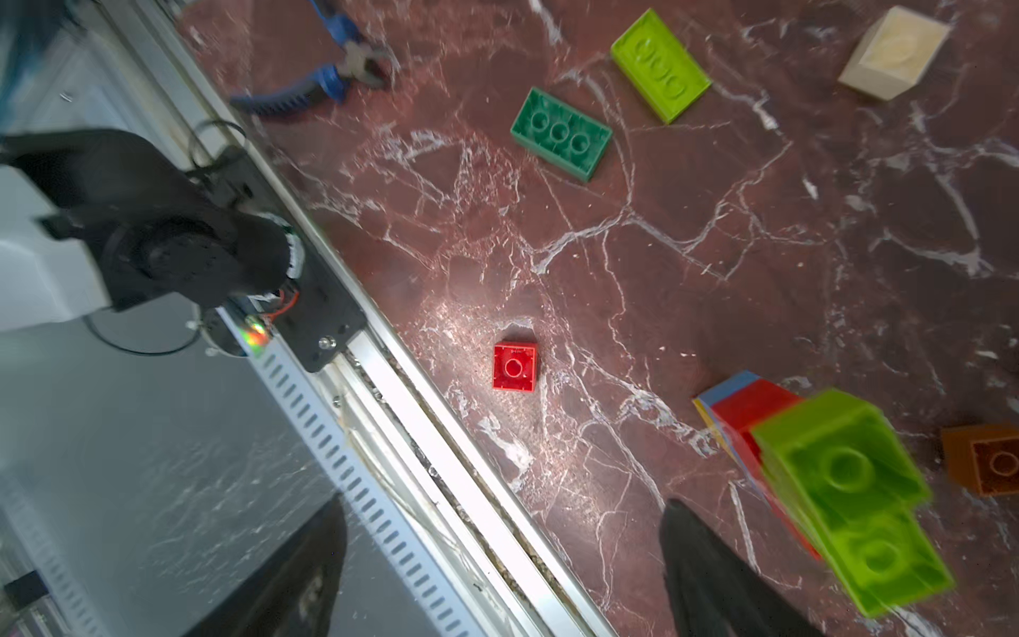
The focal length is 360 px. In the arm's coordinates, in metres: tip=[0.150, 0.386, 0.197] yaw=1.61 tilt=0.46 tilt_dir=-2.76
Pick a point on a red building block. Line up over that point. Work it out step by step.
Red building block: pixel (515, 375)
Going straight down, the gripper lands at: (542, 374)
Offset right in the picture: about -0.019 m
Offset up in the picture: about 0.002 m
Picture right, in the arm's axes = (cos(yaw), sin(yaw)) = (cos(1.61), sin(1.61)) = (-0.039, 0.999)
Picture up, in the arm's axes = (-sin(yaw), cos(yaw)) = (-0.999, -0.039)
Move = offset right * picture right + offset up * picture up = -0.019 * (-0.039, 0.999) + 0.002 * (-0.999, -0.039) = (-0.001, -0.019) m
New position = tip + move = (0.150, 0.386) + (-0.001, -0.019) = (0.149, 0.367) m
Length of the move = sqrt((-0.001)^2 + (-0.019)^2) = 0.019 m
Lined up to begin with (within 0.02 m)? 0.019 < 0.02, so yes
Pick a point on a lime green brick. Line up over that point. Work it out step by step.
Lime green brick: pixel (653, 58)
Going straight down, the gripper lands at: (542, 374)
Offset right in the picture: about 0.073 m
Offset up in the picture: about 0.208 m
Picture right, in the arm's axes = (cos(yaw), sin(yaw)) = (cos(1.61), sin(1.61)) = (-0.039, 0.999)
Picture up, in the arm's axes = (-sin(yaw), cos(yaw)) = (-0.999, -0.039)
Move = offset right * picture right + offset up * picture up = 0.073 * (-0.039, 0.999) + 0.208 * (-0.999, -0.039) = (-0.211, 0.065) m
New position = tip + move = (0.150, 0.386) + (-0.211, 0.065) = (-0.061, 0.451) m
Length of the move = sqrt((-0.211)^2 + 0.065^2) = 0.221 m
Lined up to begin with (within 0.02 m)? 0.221 >= 0.02, so no
